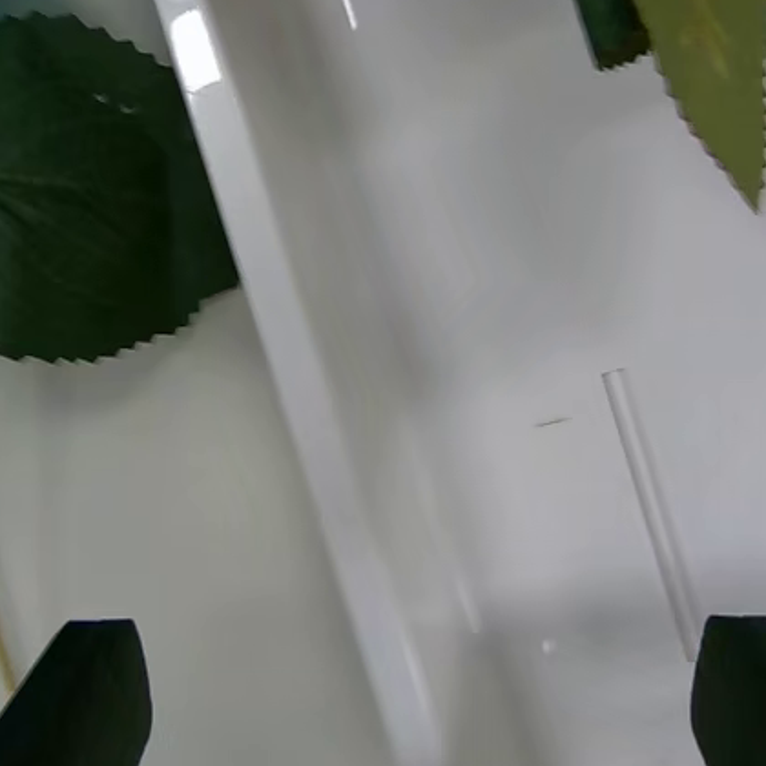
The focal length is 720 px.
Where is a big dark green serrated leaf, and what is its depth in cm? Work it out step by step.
Pixel: (93, 199)
Edge pixels: (105, 35), (105, 354)
Apparent size = 354 - 35 = 319 px
Physical size: about 8.7 cm
Distance from the camera = focal length * physical size / apparent size = 720 * 8.7 / 319 = 19.6 cm
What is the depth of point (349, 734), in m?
0.21
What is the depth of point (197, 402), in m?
0.21
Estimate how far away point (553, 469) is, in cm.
18.6
